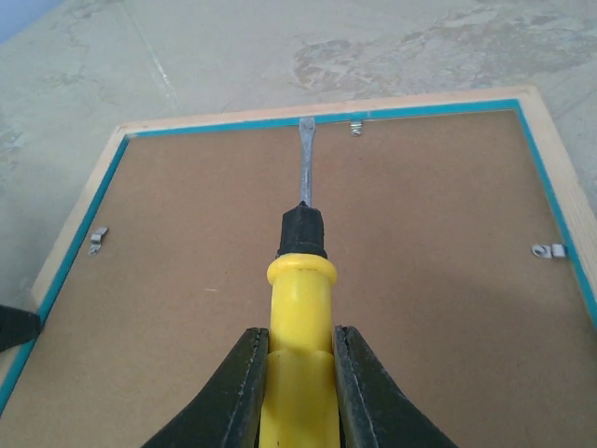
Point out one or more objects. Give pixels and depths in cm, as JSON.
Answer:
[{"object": "backing board", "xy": [420, 234], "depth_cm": 21.7}, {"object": "screwdriver", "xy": [300, 281], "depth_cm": 9.2}]

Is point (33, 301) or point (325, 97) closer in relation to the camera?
point (33, 301)

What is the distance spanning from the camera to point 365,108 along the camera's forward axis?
290 millimetres

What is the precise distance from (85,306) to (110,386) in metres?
0.06

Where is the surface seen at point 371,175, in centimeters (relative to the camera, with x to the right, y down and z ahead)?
(5.0, -3.2, 24.9)

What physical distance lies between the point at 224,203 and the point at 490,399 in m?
0.19

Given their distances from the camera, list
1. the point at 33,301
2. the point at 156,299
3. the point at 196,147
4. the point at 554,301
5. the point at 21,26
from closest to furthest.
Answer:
the point at 554,301 → the point at 156,299 → the point at 33,301 → the point at 196,147 → the point at 21,26

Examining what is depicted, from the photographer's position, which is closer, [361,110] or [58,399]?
[58,399]

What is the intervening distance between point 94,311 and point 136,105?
0.23 metres

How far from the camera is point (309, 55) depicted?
0.36 m

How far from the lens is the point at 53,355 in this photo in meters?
0.21

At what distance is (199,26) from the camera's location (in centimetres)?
43.7

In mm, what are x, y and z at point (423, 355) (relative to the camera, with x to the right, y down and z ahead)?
(62, 66, 180)

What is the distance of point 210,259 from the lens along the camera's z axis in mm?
233

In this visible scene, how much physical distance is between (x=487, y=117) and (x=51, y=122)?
41.0 cm

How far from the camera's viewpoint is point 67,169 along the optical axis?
32.7 centimetres

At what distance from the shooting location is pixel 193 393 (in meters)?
0.19

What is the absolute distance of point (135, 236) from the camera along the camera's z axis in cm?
25.3
